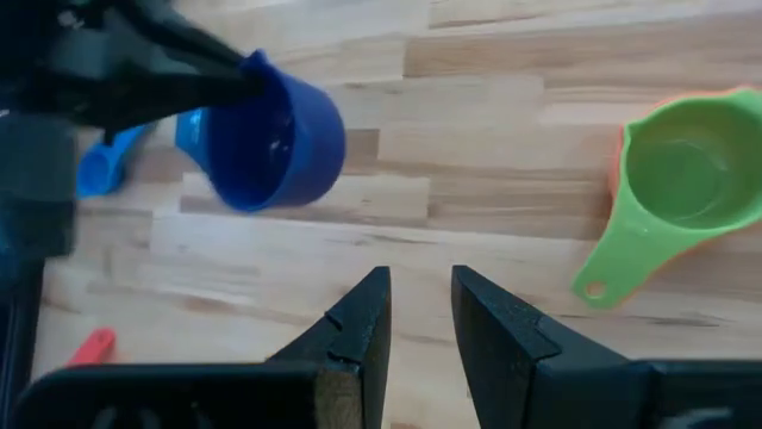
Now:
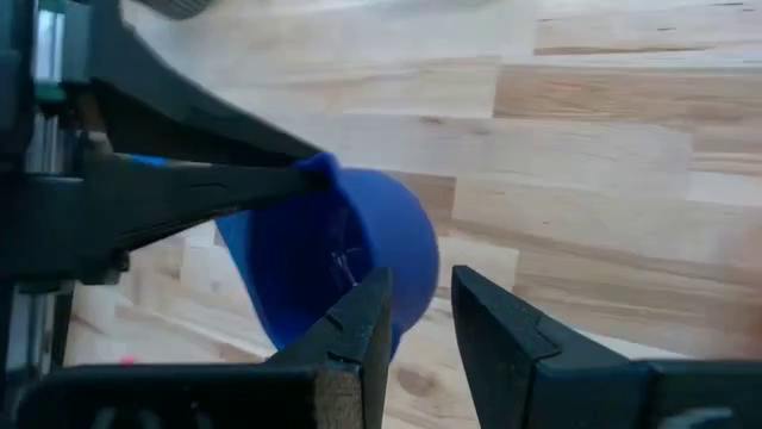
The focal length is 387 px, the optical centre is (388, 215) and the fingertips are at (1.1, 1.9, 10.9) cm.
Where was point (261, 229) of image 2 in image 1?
[216, 129]
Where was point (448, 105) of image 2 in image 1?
[368, 72]
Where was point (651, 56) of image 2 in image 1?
[510, 23]
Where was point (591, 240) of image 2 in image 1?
[480, 163]
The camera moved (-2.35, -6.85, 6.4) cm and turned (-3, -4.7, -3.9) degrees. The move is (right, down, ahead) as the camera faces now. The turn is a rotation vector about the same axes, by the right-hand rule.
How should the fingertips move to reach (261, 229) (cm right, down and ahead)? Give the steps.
Same point in image 1: (216, 129)
Lens distortion: small
With the camera's turn undone = (216, 129) rotated by (3, 4.7, 3.9) degrees = (257, 100)
Shift in y = 100 - 229 = -129 px
Pixels from centre = 100 - 215 = -115 px
Depth = (focal length * move down - pixels from centre * move ahead) / shift = (387 * (-6.85) - (-115) * 6.4) / (-129) = (-2650.95 - (-736)) / (-129) = -1914.95 / (-129) = 14.8 cm
Right of the camera = (x - centre x) * depth / focal length = (261 - 388) * 14.8 / 387 = -4.9 cm
Down from the camera = (y - centre y) * depth / focal length = (229 - 215) * 14.8 / 387 = 0.5 cm
Offset = (right, down, depth) - fingertips = (-4.9, 0.5, 14.8) - (1.1, 1.9, 10.9) = (-6.0, -1.4, 3.9) cm
Between the fingers? no
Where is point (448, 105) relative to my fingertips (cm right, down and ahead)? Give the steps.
Same point in image 1: (368, 72)
Lens distortion: small
With the camera's turn undone = (368, 72) rotated by (3, 4.7, 3.9) degrees = (410, 49)
Shift in y = 49 - 105 = -56 px
Pixels from centre = 49 - 215 = -166 px
Depth = (focal length * move down - pixels from centre * move ahead) / shift = (387 * (-6.85) - (-166) * 6.4) / (-56) = (-2650.95 - (-1062.4)) / (-56) = -1588.55 / (-56) = 28.4 cm
Right of the camera = (x - centre x) * depth / focal length = (448 - 388) * 28.4 / 387 = 4.4 cm
Down from the camera = (y - centre y) * depth / focal length = (105 - 215) * 28.4 / 387 = -8.1 cm
Offset = (right, down, depth) - fingertips = (4.4, -8.1, 28.4) - (1.1, 1.9, 10.9) = (3.3, -10.0, 17.5) cm
Between the fingers? no
